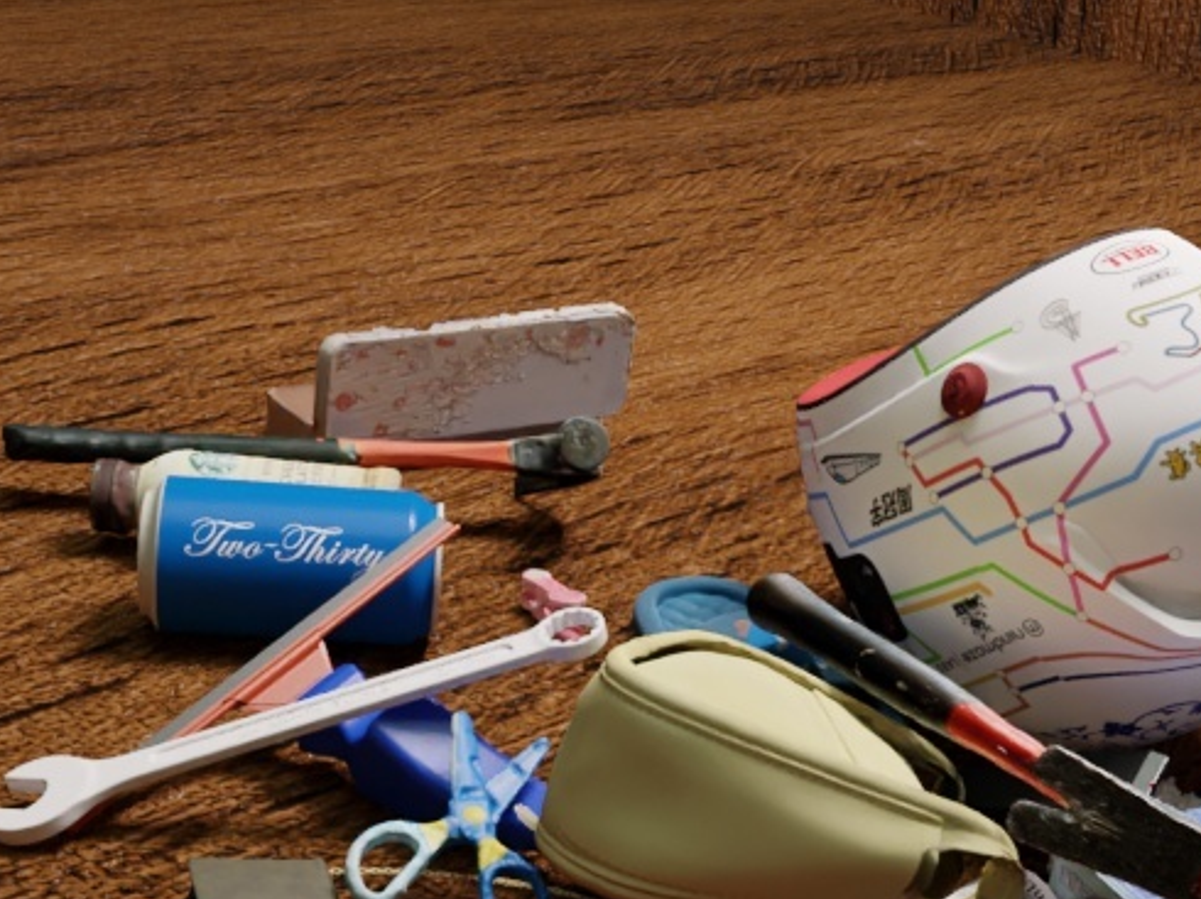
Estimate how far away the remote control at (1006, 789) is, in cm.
100.8
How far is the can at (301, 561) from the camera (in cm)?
113.3
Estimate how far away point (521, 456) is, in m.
1.256
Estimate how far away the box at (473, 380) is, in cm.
140.6
